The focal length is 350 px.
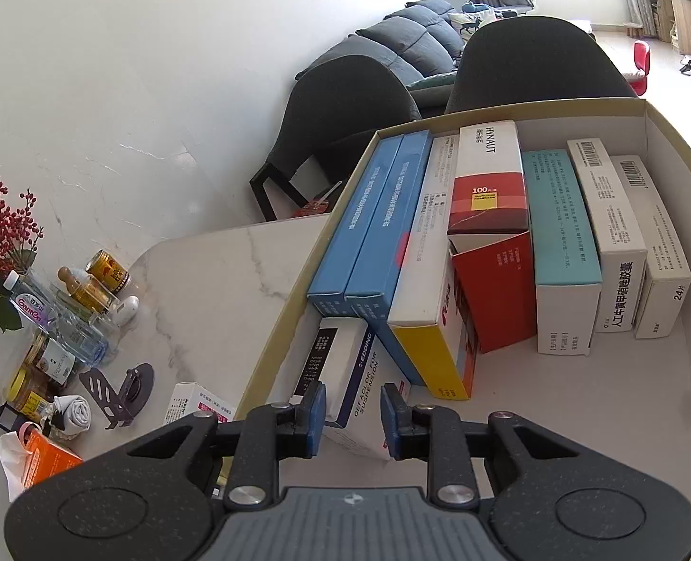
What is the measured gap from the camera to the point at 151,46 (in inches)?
26.62

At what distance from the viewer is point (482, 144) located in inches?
8.80

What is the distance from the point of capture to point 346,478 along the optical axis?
8.54 inches

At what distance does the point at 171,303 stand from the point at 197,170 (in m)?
0.501

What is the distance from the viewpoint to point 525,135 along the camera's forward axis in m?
0.240

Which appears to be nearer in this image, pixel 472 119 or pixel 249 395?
pixel 249 395

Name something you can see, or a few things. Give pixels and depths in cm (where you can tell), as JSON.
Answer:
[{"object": "white box", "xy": [197, 401]}, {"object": "tan cardboard box", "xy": [278, 340], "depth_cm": 17.6}]

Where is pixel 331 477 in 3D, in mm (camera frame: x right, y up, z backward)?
(-10, -138, -222)

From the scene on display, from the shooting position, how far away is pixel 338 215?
229 millimetres

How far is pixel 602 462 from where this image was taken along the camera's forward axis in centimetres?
5.3

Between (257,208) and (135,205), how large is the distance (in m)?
0.399

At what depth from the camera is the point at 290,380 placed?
0.583 ft

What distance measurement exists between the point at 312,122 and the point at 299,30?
0.552 m

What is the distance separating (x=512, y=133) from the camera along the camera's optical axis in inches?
8.69

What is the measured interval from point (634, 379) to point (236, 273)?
17.72 inches

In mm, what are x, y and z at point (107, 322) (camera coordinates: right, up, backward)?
(-427, -67, -531)

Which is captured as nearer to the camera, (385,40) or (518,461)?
(518,461)
